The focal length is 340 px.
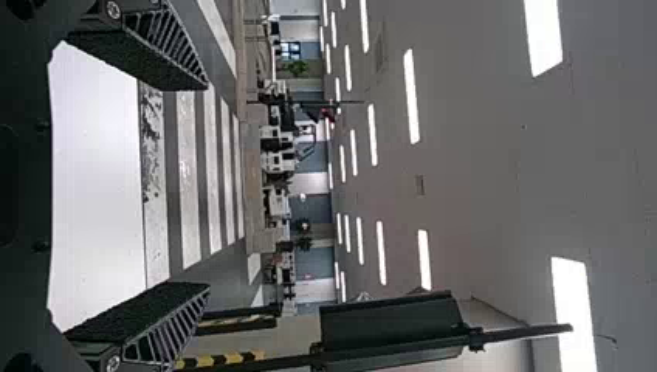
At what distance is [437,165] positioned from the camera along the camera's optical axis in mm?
3910

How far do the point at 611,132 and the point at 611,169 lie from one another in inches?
7.41

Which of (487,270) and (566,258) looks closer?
(566,258)

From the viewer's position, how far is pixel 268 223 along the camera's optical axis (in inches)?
393.58

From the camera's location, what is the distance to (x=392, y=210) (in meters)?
5.854

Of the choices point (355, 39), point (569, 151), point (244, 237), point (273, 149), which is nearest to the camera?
point (569, 151)

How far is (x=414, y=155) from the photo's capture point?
4.653m

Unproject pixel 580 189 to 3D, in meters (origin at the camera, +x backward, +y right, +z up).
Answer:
(-1.904, 1.406, -0.030)

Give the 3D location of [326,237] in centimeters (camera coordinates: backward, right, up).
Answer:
(-1279.7, -28.9, -202.6)

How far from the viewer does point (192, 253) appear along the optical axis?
3.369 metres

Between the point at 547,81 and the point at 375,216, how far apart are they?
5.354m

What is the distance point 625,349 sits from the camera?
1689mm

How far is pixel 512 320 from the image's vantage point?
100.49 inches

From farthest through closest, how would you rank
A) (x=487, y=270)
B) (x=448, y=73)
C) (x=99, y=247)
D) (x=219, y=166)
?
(x=219, y=166), (x=448, y=73), (x=487, y=270), (x=99, y=247)

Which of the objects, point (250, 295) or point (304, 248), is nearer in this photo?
point (250, 295)

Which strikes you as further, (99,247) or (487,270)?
(487,270)

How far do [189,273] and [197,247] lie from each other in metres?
0.338

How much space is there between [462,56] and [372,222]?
15.814ft

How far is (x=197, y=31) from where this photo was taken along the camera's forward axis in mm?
3998

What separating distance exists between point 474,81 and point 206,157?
120.88 inches

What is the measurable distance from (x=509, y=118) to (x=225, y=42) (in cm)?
482.9

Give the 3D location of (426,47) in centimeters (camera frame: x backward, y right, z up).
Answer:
(-402.2, 111.6, 164.8)

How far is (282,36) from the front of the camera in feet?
39.510
